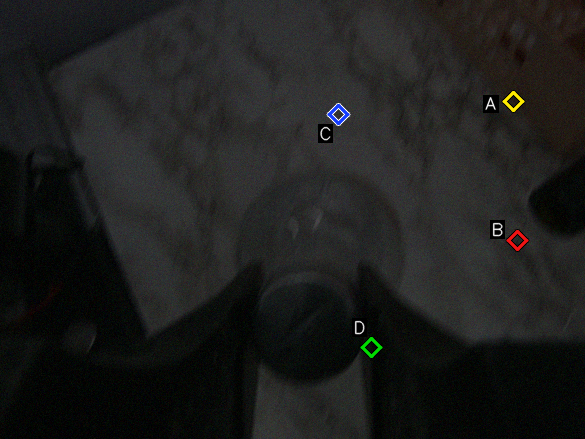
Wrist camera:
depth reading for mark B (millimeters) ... 323
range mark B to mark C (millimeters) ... 208
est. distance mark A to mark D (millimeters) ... 366
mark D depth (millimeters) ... 96
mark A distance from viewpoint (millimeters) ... 368
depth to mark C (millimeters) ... 403
